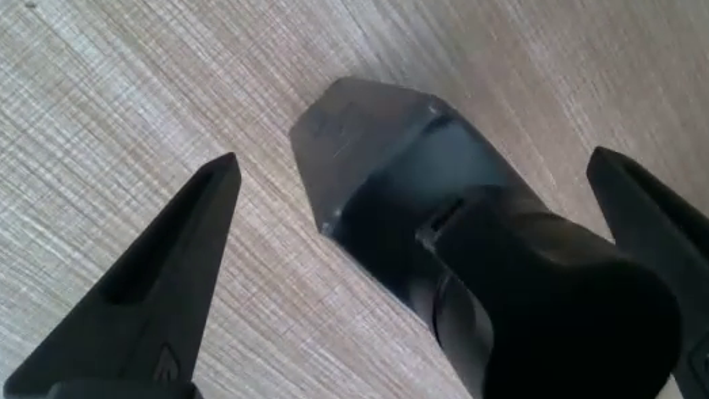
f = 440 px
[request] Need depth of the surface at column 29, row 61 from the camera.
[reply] about 153 mm
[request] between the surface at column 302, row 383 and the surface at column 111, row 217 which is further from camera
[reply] the surface at column 302, row 383
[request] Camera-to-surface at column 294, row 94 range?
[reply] about 174 mm
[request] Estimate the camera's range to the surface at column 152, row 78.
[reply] about 162 mm
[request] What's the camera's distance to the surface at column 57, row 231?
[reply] about 171 mm
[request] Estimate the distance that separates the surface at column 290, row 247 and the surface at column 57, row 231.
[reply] about 88 mm
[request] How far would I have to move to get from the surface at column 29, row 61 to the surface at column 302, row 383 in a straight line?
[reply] about 172 mm
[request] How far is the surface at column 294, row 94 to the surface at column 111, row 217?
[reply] about 85 mm
